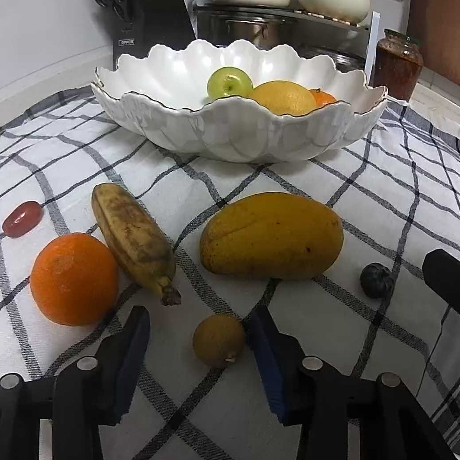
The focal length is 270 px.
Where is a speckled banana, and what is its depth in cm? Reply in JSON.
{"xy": [141, 251], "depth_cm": 12.7}
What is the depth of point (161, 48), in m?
0.29
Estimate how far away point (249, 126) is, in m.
0.14
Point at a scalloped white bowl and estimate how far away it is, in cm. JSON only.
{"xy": [178, 111], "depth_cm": 14.8}
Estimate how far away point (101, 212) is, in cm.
14.9
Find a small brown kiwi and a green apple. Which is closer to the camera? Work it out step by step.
Small brown kiwi: at (218, 341), depth ≈ 10.4 cm
Green apple: at (230, 80), depth ≈ 23.7 cm
Compare the depths: 10.4 < 23.7
Closer: small brown kiwi
